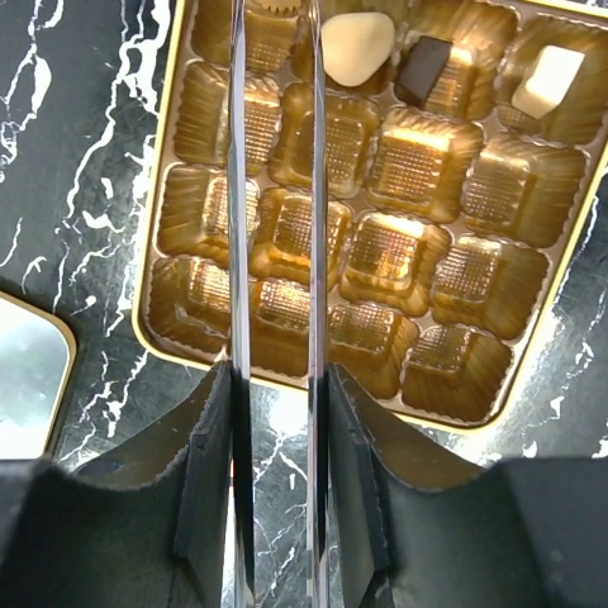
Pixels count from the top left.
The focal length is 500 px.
narrower than 3.1 centimeters, the dark brown chocolate at (423, 63)?
Yes
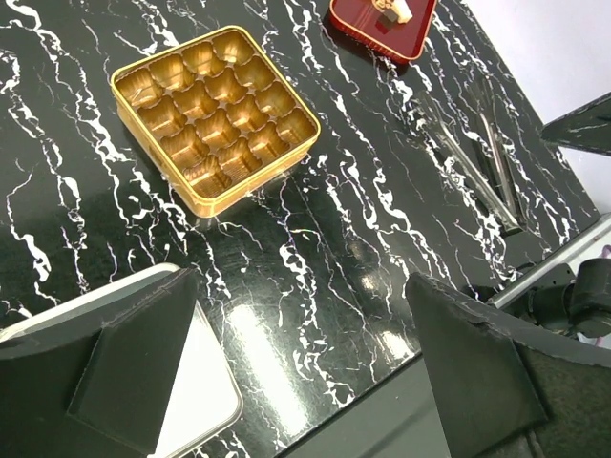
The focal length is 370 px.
narrower than 40 centimeters, the gold tin at (211, 109)?
Yes
